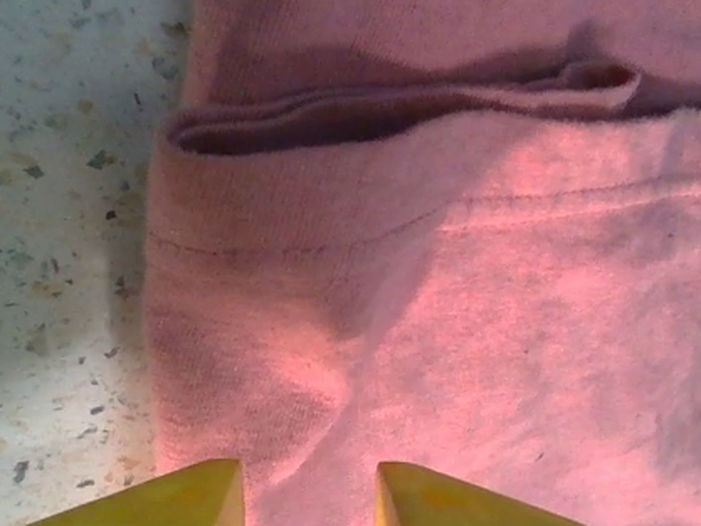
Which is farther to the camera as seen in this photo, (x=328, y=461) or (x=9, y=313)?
(x=328, y=461)

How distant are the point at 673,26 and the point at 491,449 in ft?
0.337

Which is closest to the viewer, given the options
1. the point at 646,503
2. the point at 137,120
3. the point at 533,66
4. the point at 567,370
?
the point at 137,120

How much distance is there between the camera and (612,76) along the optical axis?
121 mm

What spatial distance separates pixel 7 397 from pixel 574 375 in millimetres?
133

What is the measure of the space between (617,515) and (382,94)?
0.665 ft

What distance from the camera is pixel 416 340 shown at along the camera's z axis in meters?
0.127

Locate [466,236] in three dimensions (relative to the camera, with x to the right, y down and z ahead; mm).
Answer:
(20, -5, 118)

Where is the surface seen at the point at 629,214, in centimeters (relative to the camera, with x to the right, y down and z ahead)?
(5.8, -1.0, 14.2)

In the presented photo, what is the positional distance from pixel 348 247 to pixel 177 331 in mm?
28

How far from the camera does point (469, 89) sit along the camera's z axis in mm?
104

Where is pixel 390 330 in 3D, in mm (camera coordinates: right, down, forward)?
(7, 12, 120)

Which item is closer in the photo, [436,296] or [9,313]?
[9,313]

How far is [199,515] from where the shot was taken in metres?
0.073

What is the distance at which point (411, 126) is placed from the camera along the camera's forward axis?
0.332 feet

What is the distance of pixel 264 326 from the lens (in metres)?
0.098

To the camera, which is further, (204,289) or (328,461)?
(328,461)

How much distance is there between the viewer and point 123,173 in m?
0.091

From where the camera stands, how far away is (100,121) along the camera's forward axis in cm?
8.5

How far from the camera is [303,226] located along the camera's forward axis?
0.292 feet

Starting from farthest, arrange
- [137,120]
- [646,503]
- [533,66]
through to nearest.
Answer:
[646,503] > [533,66] > [137,120]

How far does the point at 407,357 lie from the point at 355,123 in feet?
0.167
